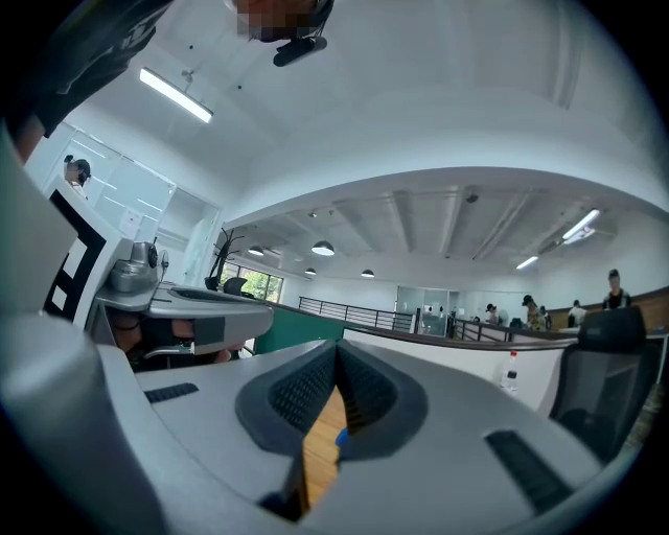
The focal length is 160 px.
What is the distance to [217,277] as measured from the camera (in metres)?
1.563

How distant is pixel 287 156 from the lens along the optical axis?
2.058 metres

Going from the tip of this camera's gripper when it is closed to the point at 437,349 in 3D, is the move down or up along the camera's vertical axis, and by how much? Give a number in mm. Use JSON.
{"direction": "down", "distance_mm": 365}

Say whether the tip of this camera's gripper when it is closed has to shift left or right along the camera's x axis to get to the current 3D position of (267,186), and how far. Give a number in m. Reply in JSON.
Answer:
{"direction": "left", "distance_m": 1.004}

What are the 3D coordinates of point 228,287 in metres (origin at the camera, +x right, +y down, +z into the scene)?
(-0.915, 0.197, 1.183)

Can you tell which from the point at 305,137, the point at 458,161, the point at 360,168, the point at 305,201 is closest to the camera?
the point at 458,161

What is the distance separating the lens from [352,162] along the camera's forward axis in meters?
1.321

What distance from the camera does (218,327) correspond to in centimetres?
9.3

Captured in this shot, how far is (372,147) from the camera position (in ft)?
4.137

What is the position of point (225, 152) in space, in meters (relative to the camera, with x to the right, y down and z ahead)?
(-2.104, -2.139, 2.250)

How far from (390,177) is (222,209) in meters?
2.925

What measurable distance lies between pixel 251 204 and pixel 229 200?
91.5 centimetres

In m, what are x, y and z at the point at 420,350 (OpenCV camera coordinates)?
(0.425, 0.433, 0.684)

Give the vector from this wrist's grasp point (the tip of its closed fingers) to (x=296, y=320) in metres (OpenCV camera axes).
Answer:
(-0.273, 0.338, 0.952)

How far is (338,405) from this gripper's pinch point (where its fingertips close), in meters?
0.558

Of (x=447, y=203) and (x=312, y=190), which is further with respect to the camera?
(x=447, y=203)

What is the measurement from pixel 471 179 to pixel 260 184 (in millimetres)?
2668

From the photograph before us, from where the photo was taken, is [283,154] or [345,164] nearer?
[345,164]

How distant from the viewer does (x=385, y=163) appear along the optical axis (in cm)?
113.5

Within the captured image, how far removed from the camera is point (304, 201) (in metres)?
1.630

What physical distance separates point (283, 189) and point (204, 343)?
203.0cm

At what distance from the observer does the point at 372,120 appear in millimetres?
1395

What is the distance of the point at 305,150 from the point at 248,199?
1217mm

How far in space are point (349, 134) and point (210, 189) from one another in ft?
8.341

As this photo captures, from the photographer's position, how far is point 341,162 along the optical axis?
1.402 m

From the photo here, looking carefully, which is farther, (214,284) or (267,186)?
(267,186)

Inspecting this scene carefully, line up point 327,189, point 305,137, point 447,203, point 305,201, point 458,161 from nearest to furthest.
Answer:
point 458,161
point 327,189
point 305,201
point 305,137
point 447,203
